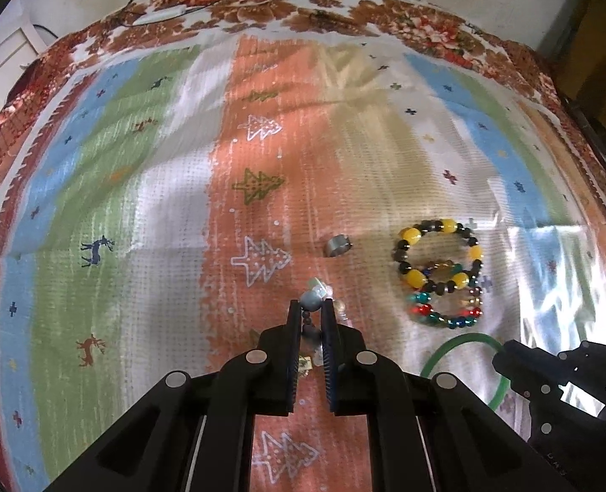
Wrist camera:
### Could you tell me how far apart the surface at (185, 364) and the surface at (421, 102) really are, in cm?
approx. 39.5cm

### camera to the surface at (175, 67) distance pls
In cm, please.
approx. 28.8cm

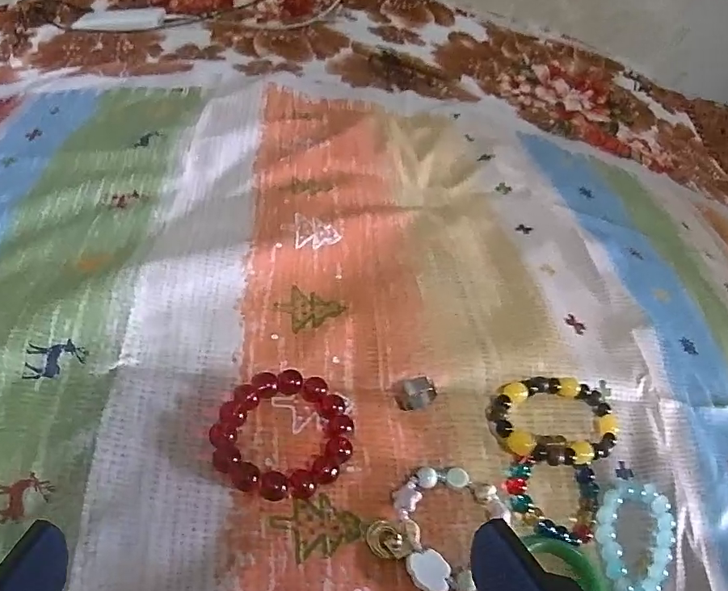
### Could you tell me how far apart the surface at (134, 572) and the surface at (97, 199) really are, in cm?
approx. 28.1cm

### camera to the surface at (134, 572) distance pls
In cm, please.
approx. 16.3cm

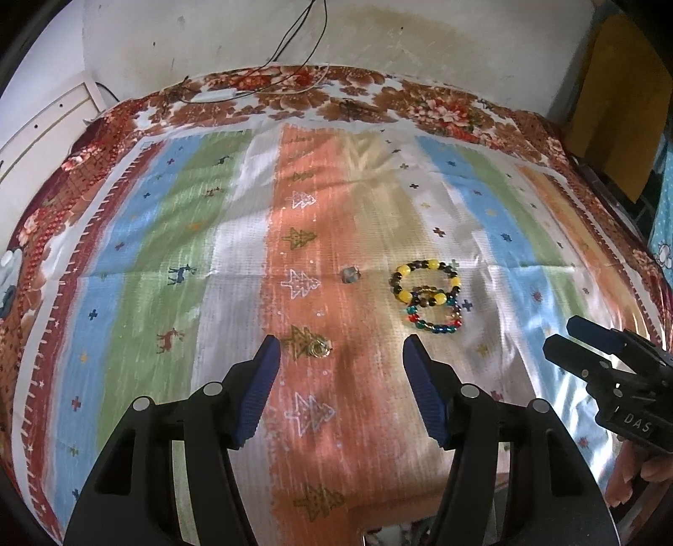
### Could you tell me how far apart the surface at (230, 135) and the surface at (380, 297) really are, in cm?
approx. 47.0cm

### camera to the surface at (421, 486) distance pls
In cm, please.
approx. 16.2cm

